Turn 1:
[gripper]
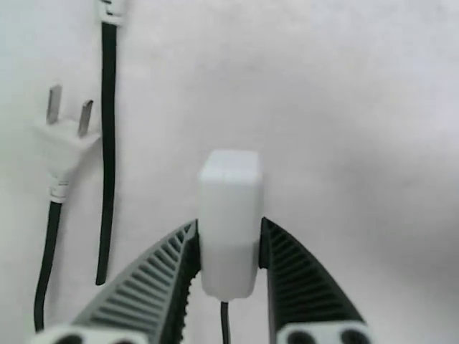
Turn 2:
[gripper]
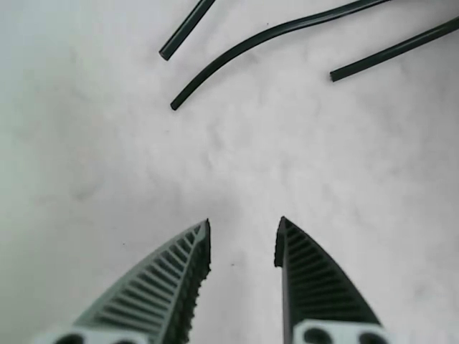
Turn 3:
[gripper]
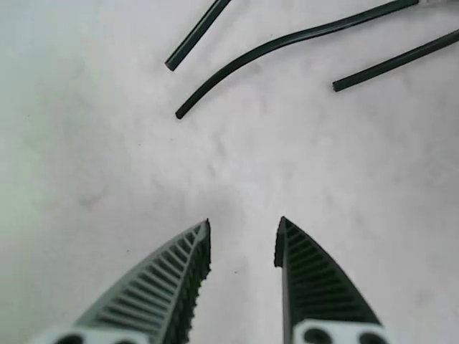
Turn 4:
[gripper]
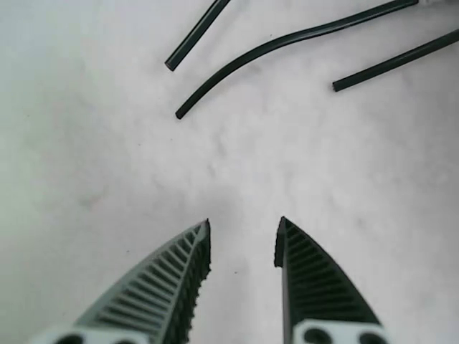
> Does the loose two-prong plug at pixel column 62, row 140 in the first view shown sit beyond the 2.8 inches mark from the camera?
yes
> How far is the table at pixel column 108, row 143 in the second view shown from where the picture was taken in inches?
6.0 inches
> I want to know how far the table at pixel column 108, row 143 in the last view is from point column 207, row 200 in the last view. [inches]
2.2 inches
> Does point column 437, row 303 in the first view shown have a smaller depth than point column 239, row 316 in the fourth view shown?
no
